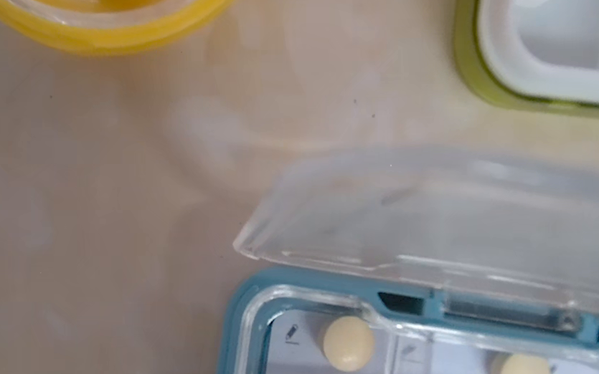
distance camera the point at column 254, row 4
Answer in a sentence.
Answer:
The point at column 254, row 4 sits about 11.0 cm away.
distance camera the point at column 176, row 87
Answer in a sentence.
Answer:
The point at column 176, row 87 sits about 10.5 cm away.
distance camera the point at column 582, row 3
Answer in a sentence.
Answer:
The point at column 582, row 3 sits about 12.5 cm away.
